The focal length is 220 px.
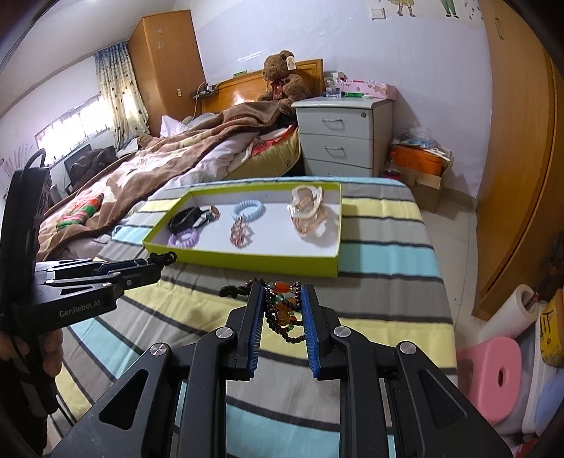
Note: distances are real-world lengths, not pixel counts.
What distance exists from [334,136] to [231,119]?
2.007 ft

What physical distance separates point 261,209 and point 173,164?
0.82 meters

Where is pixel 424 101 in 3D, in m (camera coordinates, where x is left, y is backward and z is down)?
(-0.818, -0.852, -0.767)

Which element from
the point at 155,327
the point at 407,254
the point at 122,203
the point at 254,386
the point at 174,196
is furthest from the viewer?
the point at 122,203

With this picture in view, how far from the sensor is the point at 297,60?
1167 millimetres

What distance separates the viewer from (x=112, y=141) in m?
1.89

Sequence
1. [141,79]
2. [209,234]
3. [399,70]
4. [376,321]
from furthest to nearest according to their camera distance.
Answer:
1. [141,79]
2. [399,70]
3. [209,234]
4. [376,321]

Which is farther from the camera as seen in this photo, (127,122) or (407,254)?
(127,122)

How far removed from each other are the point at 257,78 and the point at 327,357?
6.153ft

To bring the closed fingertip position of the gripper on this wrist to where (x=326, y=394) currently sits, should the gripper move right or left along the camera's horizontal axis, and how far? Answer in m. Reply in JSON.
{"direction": "right", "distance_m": 0.036}

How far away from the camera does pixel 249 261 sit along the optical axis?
0.24 metres

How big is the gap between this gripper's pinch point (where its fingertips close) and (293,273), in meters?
0.11

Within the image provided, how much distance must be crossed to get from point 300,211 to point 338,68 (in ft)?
4.45

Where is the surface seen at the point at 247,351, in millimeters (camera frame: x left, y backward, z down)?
(12, -70, 41)

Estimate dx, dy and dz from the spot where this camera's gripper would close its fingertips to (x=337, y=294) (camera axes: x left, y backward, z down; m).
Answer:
(-0.057, -0.079, 0.022)

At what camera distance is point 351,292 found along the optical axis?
206 mm

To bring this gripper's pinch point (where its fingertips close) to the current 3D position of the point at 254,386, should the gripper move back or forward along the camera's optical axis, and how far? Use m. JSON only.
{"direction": "forward", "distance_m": 0.021}

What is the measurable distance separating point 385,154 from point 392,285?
106.2cm

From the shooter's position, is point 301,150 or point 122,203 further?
point 301,150

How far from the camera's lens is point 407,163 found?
0.95 meters

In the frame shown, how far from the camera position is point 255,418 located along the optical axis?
12.7 centimetres

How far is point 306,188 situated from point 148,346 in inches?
11.63

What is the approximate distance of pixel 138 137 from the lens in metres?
2.06

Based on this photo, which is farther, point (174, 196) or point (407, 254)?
point (174, 196)

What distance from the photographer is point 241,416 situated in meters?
0.13

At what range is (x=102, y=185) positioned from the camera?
1129 millimetres

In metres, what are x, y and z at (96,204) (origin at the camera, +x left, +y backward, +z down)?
(0.835, -0.713, -0.144)
